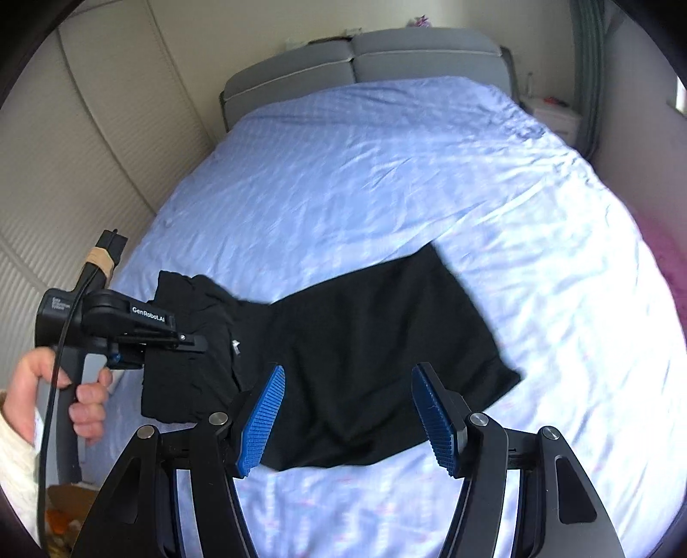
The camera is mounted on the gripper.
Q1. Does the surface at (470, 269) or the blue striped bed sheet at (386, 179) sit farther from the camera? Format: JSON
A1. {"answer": "blue striped bed sheet at (386, 179)"}

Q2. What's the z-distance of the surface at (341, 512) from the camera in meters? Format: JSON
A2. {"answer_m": 0.254}

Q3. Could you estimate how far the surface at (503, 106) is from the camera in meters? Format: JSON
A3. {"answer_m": 0.830}

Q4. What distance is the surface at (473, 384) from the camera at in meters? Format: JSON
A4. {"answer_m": 0.294}

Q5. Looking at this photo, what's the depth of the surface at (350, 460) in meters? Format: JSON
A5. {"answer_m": 0.282}

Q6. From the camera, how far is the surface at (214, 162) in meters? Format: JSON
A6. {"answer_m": 1.052}

